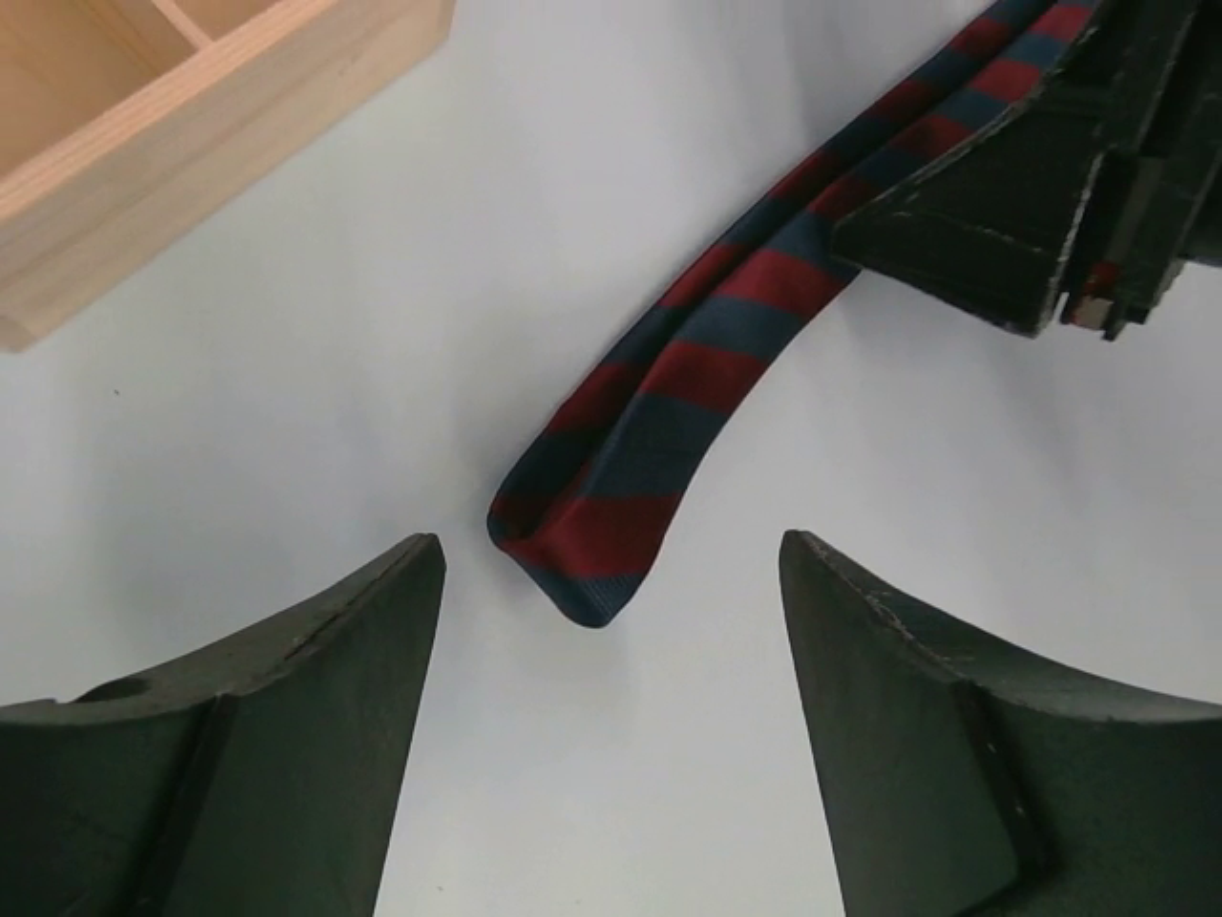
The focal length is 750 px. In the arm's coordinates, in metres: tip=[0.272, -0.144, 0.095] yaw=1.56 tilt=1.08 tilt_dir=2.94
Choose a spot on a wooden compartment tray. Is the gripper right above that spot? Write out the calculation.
Wooden compartment tray: at (146, 109)
Going straight down, the gripper lands at: (536, 561)
Offset right in the picture ≈ -0.096 m
Offset up in the picture ≈ 0.098 m
Picture right, in the arm's axes = (cos(yaw), sin(yaw)) = (cos(1.56), sin(1.56)) = (0.011, 1.000)
Picture up, in the arm's axes = (-sin(yaw), cos(yaw)) = (-1.000, 0.011)
Move = offset right × picture right + offset up × picture up = -0.096 × (0.011, 1.000) + 0.098 × (-1.000, 0.011) = (-0.099, -0.095) m
Target = tip + move = (0.272, -0.144) + (-0.099, -0.095) = (0.173, -0.239) m
Length of the move = √((-0.099)² + (-0.095)²) = 0.137 m
Lined up (within 0.02 m)? 0.137 ≥ 0.02, so no
